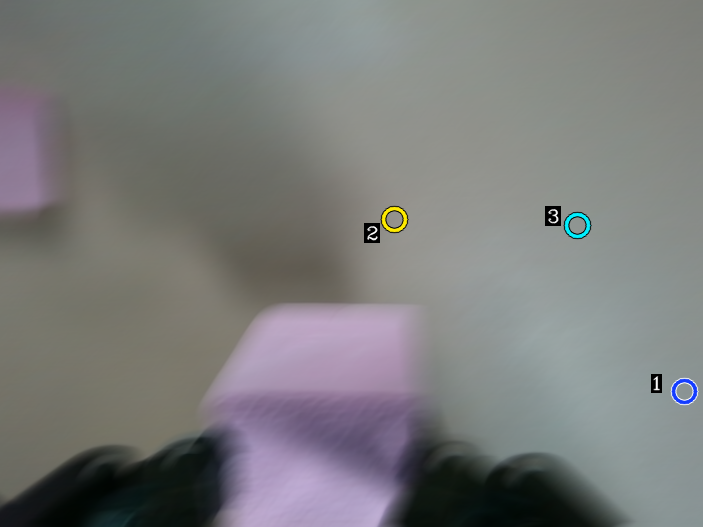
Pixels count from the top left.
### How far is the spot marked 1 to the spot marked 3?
Approx. 0.128m

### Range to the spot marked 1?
Approx. 0.261m

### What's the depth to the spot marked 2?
Approx. 0.248m

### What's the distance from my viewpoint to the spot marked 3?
Approx. 0.241m

